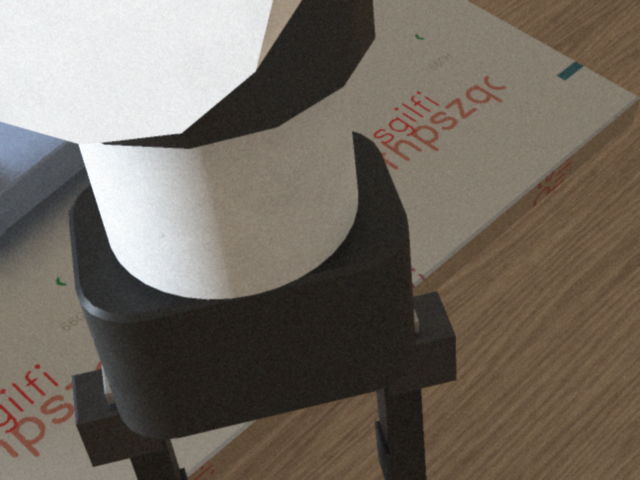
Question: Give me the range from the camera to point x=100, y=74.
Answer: 206 mm.

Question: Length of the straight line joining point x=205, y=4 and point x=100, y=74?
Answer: 31 mm.

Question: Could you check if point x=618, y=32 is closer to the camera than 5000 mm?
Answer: Yes.

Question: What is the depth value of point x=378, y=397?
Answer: 385 mm.

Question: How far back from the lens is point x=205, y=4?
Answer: 185 mm.

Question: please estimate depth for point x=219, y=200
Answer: 263 mm.

